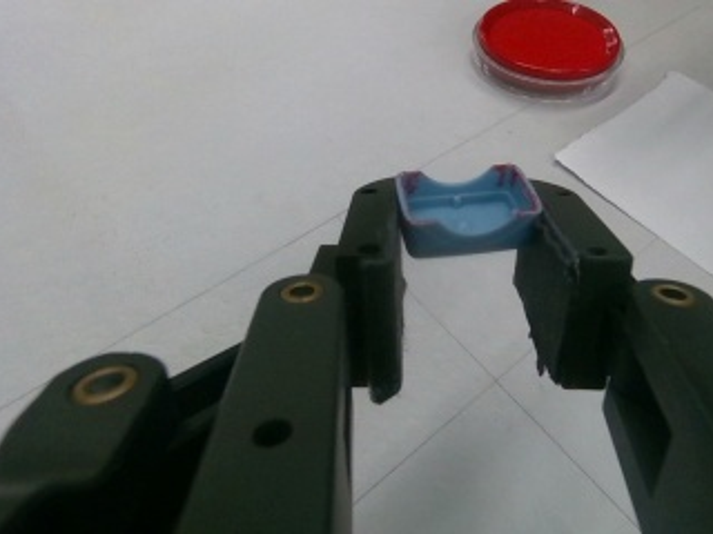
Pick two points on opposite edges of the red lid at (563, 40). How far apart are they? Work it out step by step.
Real size ≈ 7.7 cm
Opposite edges: (477, 40), (620, 40)
Apparent size = 620 - 477 = 143 px
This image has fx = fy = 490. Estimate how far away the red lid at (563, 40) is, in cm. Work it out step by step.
Distance from the camera = focal length × real size / apparent size = 490 × 7.7 / 143 = 26.4 cm
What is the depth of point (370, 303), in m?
0.081
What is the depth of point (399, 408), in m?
0.154
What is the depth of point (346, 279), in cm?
8.2
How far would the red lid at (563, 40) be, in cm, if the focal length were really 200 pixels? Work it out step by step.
Distance from the camera = focal length × real size / apparent size = 200 × 7.7 / 143 = 10.8 cm
